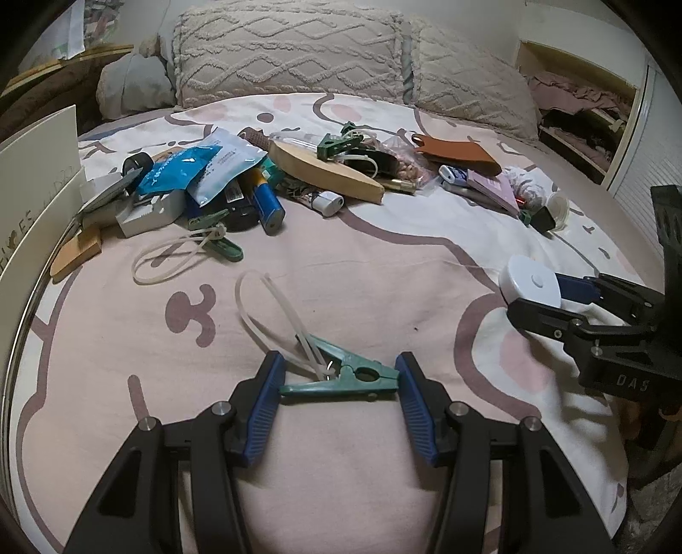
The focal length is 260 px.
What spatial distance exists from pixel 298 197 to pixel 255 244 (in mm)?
54

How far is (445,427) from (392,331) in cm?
5.7

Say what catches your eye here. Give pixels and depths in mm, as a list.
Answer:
- pink patterned bedspread (341, 272): 143 mm
- green clip (341, 376): 101 mm
- tape measure (531, 279): 142 mm

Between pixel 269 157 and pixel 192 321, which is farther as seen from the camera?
pixel 269 157

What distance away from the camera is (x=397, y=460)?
8.1 centimetres

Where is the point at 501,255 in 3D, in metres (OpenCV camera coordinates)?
(0.126, -0.029, 0.173)

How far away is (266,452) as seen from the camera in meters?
0.079

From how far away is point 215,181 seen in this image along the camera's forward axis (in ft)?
0.552

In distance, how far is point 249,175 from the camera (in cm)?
18.6

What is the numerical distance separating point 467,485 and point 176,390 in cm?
10.7

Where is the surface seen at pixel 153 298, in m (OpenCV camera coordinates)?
(-0.100, 0.003, 0.116)

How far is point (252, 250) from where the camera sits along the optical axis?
15.2 centimetres

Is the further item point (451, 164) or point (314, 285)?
point (451, 164)

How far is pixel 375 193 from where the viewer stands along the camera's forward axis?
0.189 meters

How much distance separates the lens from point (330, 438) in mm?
86

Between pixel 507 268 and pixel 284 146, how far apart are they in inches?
7.23

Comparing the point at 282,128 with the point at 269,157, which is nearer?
the point at 269,157

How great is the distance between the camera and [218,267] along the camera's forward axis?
0.139 metres
